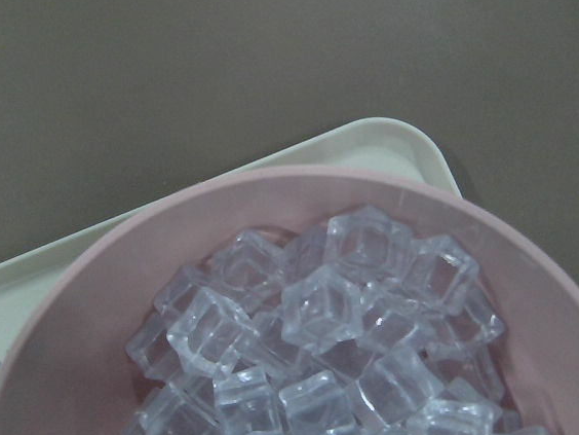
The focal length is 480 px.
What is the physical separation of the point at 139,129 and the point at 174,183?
0.116 ft

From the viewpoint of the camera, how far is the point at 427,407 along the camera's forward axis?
162mm

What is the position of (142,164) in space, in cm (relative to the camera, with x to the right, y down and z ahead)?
(-7.7, -2.8, 25.1)

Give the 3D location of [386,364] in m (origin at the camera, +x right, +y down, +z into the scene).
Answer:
(0.035, 0.053, 0.170)

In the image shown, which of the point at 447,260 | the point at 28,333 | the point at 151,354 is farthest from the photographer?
the point at 151,354

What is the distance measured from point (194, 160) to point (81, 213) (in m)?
0.064

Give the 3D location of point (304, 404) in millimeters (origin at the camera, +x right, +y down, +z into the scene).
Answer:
(5, 65, 165)

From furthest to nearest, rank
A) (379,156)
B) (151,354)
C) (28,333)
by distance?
(379,156)
(151,354)
(28,333)

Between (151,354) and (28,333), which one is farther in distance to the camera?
(151,354)

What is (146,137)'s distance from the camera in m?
0.253

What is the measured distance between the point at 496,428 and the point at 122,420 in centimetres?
14.8

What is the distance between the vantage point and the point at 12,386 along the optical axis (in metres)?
0.142

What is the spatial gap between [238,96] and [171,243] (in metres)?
0.114

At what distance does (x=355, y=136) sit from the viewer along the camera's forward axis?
24.6 centimetres

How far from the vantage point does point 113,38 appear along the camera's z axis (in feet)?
0.857

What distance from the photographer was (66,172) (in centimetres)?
25.1

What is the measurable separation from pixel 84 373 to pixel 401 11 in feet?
0.763

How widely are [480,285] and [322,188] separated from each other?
6.6 centimetres

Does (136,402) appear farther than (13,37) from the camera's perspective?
No

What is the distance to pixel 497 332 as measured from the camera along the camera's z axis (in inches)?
7.08

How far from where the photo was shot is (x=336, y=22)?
26.0 cm

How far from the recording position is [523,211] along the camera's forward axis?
0.243 metres

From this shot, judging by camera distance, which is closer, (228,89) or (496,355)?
(496,355)
